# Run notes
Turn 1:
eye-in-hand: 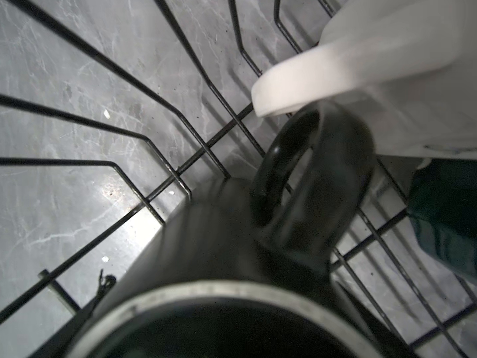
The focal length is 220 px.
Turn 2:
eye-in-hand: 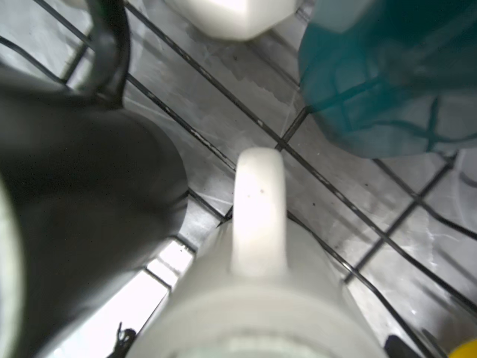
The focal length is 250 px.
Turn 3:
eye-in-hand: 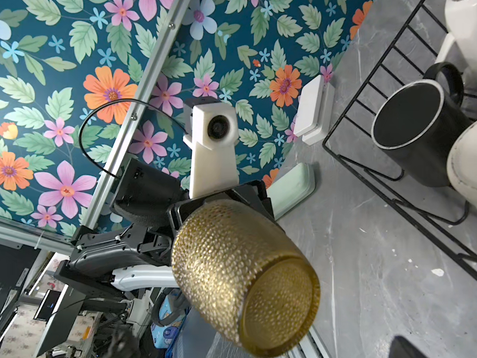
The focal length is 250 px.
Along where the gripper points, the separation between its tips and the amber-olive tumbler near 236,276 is 3 cm.
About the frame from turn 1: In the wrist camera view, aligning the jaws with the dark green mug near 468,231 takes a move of 11 cm right and 2 cm up.
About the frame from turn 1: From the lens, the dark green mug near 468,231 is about 10 cm away.
